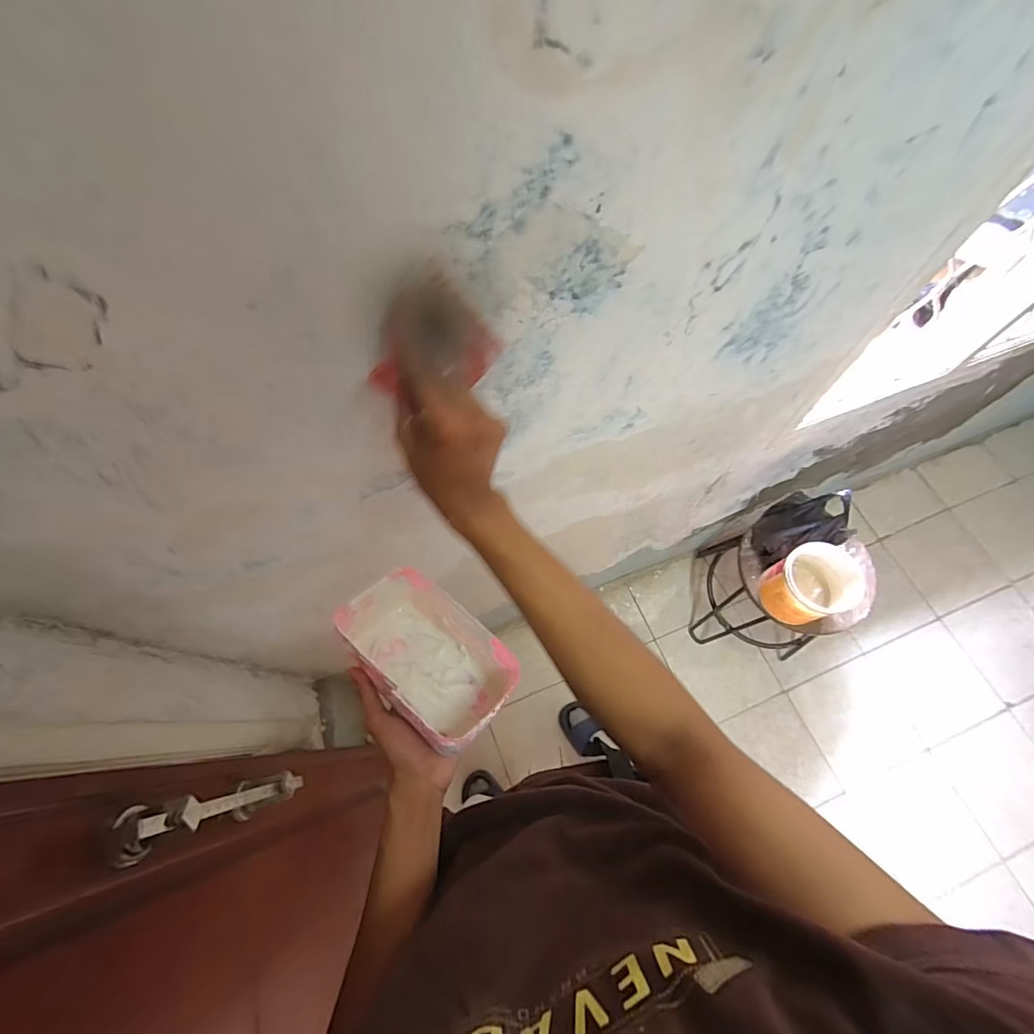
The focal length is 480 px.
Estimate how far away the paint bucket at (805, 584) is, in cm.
110.5
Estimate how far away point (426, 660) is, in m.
0.474
